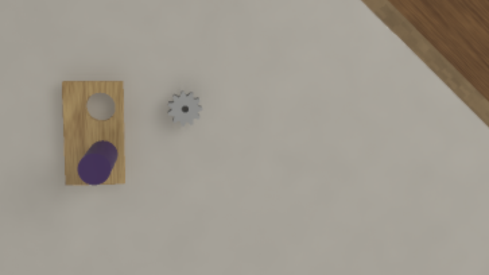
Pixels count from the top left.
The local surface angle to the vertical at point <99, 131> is 90 degrees.
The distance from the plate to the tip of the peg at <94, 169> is 0.050 m.
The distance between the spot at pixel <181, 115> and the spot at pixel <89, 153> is 0.086 m.
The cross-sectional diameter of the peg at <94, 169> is 0.025 m.
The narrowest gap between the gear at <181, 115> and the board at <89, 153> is 0.039 m.
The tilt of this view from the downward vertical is 14 degrees.
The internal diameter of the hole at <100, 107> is 0.025 m.
